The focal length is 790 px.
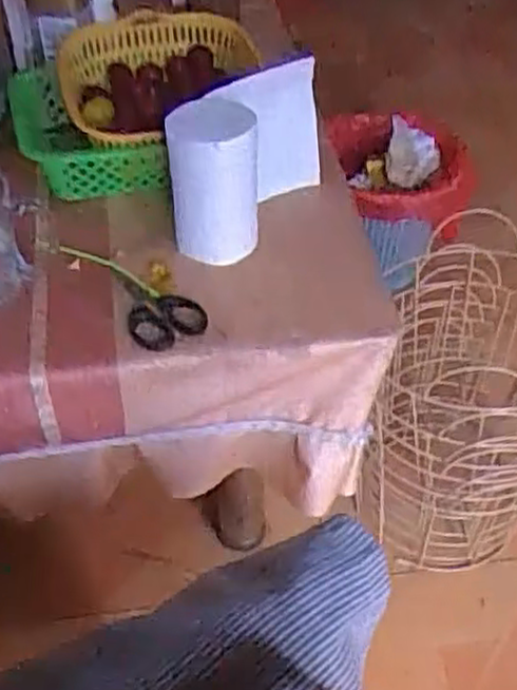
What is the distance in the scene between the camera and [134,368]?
648mm

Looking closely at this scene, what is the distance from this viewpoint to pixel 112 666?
0.424 metres

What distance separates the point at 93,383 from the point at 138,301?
3.79 inches

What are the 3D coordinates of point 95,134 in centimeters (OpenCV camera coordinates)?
(-15.0, -19.4, 75.5)

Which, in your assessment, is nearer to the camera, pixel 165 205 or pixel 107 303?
pixel 107 303

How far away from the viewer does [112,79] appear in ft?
2.954

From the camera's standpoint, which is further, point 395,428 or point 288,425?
point 395,428

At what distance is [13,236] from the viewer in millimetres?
689

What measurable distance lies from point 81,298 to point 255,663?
1.289 ft

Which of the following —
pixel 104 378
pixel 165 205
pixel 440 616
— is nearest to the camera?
pixel 104 378

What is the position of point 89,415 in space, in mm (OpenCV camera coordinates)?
(-143, 60, 674)

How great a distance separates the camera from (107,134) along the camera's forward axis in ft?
2.473

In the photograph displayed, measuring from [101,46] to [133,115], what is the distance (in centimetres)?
7.4

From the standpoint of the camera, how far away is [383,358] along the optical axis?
2.200 ft

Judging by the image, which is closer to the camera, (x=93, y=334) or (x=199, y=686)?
(x=199, y=686)

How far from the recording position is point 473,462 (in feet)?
2.636

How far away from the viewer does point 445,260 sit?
95.1 centimetres

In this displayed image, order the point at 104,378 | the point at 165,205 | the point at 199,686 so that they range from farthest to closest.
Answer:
1. the point at 165,205
2. the point at 104,378
3. the point at 199,686

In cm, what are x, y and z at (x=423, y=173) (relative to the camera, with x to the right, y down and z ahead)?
(27.4, -28.3, 132.8)

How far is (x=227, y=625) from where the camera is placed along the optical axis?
0.433m

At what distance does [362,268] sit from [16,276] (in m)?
0.401

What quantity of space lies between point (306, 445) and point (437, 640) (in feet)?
1.193

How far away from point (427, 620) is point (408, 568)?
2.97 inches
